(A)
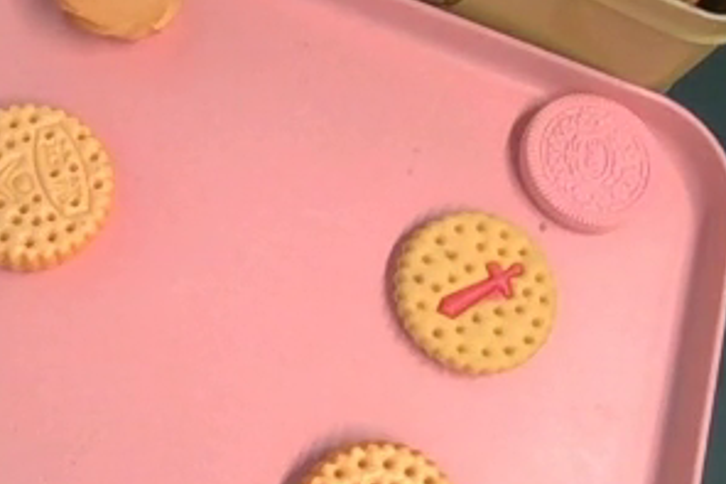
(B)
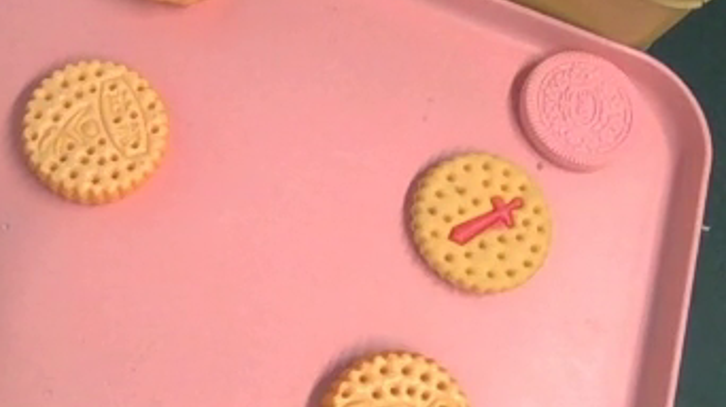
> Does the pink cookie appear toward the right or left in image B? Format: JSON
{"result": "right"}
